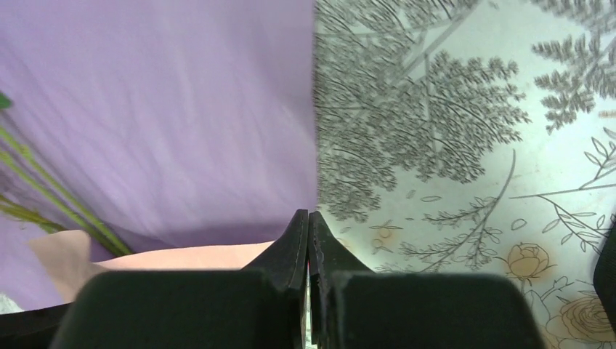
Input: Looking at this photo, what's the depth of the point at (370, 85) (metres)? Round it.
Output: Approx. 0.15 metres.
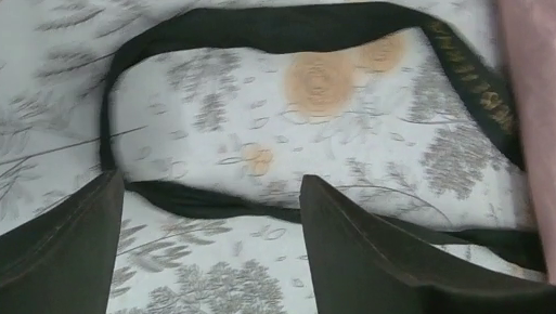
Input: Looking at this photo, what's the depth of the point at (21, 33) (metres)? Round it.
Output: Approx. 0.17 metres.
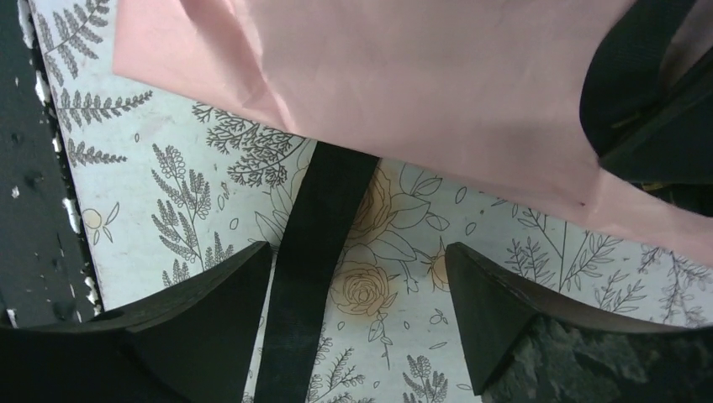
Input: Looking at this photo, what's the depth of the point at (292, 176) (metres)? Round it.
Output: Approx. 0.14 metres.
